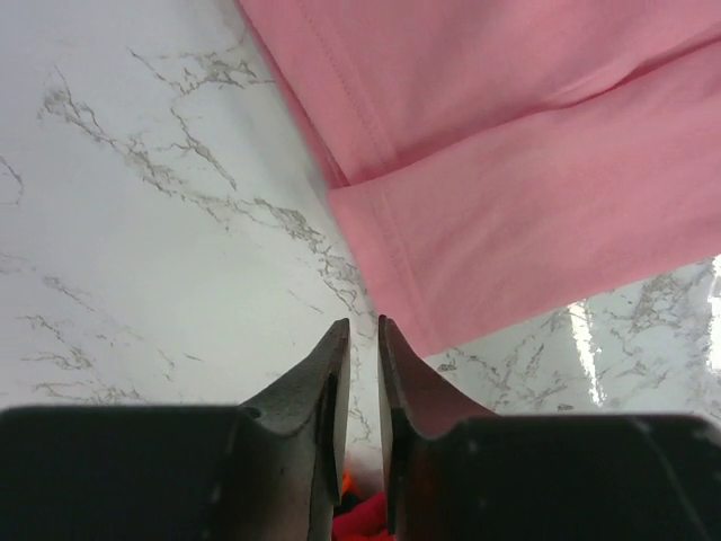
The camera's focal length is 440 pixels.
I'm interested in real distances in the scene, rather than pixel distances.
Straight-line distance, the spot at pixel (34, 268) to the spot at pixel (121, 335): 2 in.
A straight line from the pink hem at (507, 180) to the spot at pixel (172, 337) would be 7 in long.
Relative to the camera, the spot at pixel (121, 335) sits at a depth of 9 in.
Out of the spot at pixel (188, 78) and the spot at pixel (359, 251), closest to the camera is the spot at pixel (188, 78).
